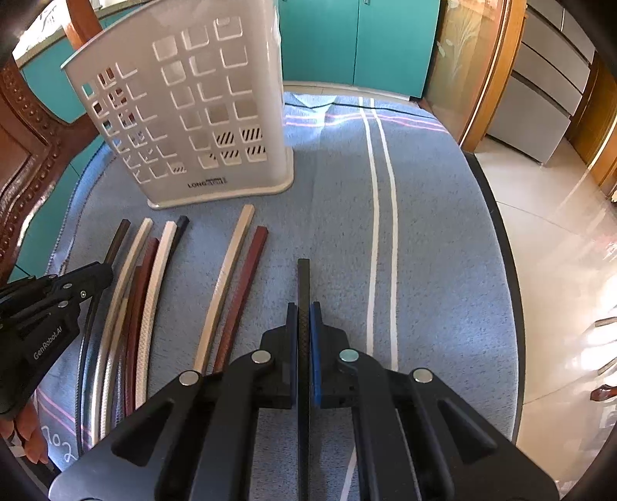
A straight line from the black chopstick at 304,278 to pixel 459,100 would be 1035 mm long.
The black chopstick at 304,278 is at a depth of 139 mm.
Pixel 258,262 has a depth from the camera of 149 mm.
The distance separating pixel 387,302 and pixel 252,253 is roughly 88 mm.
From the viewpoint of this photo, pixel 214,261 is 153 mm away.
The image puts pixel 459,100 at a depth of 667 mm.
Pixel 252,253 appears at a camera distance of 148 mm.
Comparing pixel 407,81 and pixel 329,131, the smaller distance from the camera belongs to pixel 329,131.
